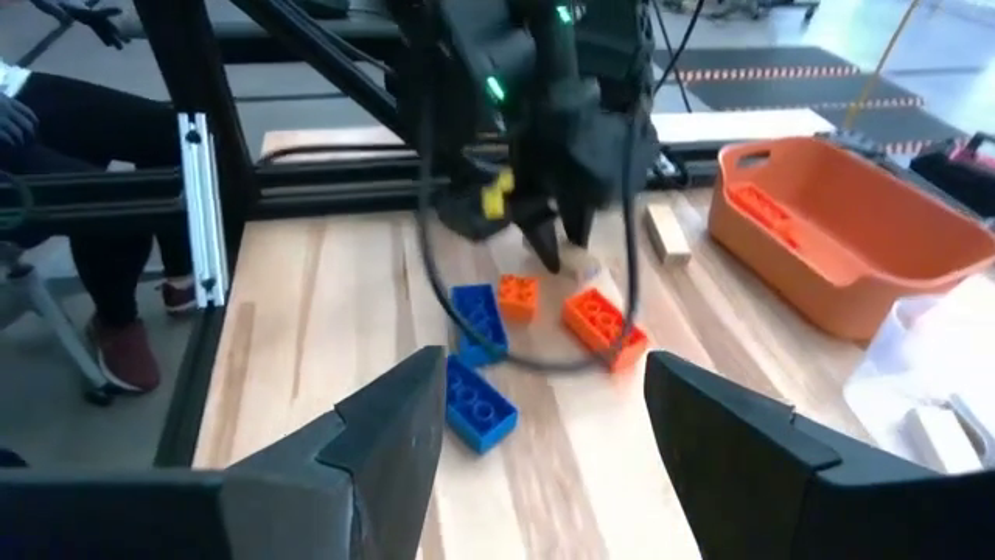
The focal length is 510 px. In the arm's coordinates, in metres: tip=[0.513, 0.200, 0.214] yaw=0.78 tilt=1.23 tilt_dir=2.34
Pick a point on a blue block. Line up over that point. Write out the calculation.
Blue block: at (482, 414)
Where the gripper would land: below the picture
Offset right in the picture ≈ -0.020 m
Offset up in the picture ≈ 0.122 m
Picture right, in the arm's axes = (cos(yaw), sin(yaw)) = (cos(0.78), sin(0.78)) = (0.711, 0.703)
Picture up, in the arm's axes = (-sin(yaw), cos(yaw)) = (-0.703, 0.711)
Move = offset right × picture right + offset up × picture up = -0.020 × (0.711, 0.703) + 0.122 × (-0.703, 0.711) = (-0.100, 0.073) m
New position = tip + move = (0.513, 0.200) + (-0.100, 0.073) = (0.413, 0.273) m
Distance to move = √((-0.100)² + 0.073²) = 0.124 m
Lined up before moving (within 0.02 m)? 0.124 ≥ 0.02, so no
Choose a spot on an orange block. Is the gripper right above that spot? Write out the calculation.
Orange block: at (520, 287)
Where the gripper would land: below the picture
Offset right in the picture ≈ 0.007 m
Offset up in the picture ≈ 0.239 m
Picture right, in the arm's axes = (cos(yaw), sin(yaw)) = (cos(0.78), sin(0.78)) = (0.711, 0.703)
Picture up, in the arm's axes = (-sin(yaw), cos(yaw)) = (-0.703, 0.711)
Move = offset right × picture right + offset up × picture up = 0.007 × (0.711, 0.703) + 0.239 × (-0.703, 0.711) = (-0.163, 0.175) m
New position = tip + move = (0.513, 0.200) + (-0.163, 0.175) = (0.350, 0.375) m
Distance to move = √((-0.163)² + 0.175²) = 0.239 m
Lined up (within 0.02 m)? 0.239 ≥ 0.02, so no
